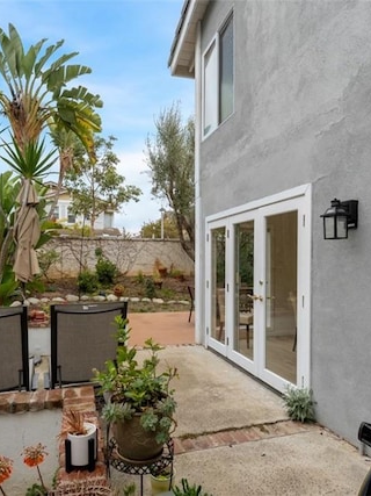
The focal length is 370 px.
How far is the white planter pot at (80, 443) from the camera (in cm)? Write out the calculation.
Opposite edges: (84, 421), (84, 469)
Actual span ≈ 30.9 cm
Apparent span = 469 - 421 = 48 px
Depth = focal length * actual span / apparent span = 370 * 30.9 / 48 = 238.2 cm
